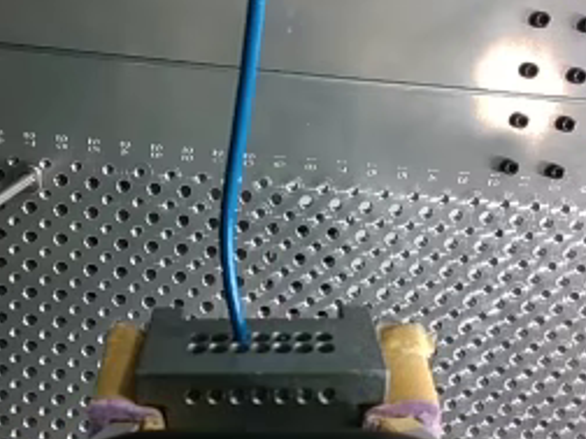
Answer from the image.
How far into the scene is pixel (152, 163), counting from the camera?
Looks like 44.9 cm.
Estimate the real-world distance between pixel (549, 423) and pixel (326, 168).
Around 25.3 cm, point to point.
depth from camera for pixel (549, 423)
It's about 51.6 cm away.
